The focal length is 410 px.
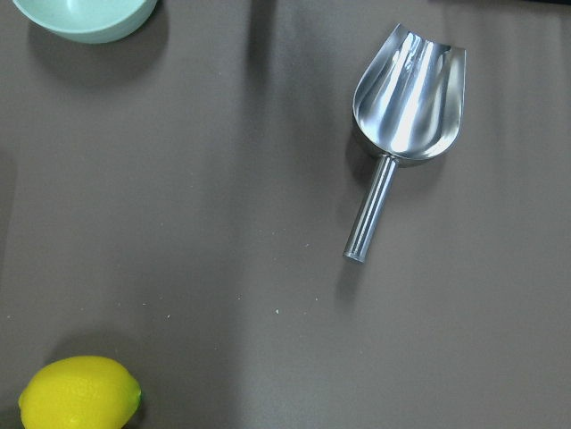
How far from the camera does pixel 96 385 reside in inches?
12.23

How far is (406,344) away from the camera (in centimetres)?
37.1

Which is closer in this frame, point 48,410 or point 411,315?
point 48,410

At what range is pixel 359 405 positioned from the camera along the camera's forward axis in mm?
363

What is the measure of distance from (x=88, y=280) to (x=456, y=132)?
349 millimetres

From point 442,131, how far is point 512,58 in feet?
0.425

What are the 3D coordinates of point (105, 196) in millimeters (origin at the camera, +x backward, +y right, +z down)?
(-381, -167, -16)

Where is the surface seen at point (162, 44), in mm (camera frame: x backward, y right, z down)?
(-401, -120, -164)

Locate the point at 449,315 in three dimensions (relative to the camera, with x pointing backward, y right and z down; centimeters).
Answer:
(-37.5, 14.8, 9.2)

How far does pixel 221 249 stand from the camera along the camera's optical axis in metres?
0.377

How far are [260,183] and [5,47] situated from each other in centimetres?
28.1

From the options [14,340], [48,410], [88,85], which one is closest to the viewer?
[48,410]

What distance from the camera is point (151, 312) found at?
369 millimetres

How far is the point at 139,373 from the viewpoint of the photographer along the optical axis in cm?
36.2

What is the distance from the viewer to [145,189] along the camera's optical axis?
382mm

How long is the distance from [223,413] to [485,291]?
25.9cm

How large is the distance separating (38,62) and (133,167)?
0.141 metres

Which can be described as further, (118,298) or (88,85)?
(88,85)

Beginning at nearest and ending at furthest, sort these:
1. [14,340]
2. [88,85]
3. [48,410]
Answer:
[48,410]
[14,340]
[88,85]

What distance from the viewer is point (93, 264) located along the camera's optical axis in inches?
14.67

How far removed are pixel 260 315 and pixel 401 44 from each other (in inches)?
11.13

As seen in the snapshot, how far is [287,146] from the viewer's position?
39.1cm

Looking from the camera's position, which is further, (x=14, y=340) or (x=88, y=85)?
(x=88, y=85)
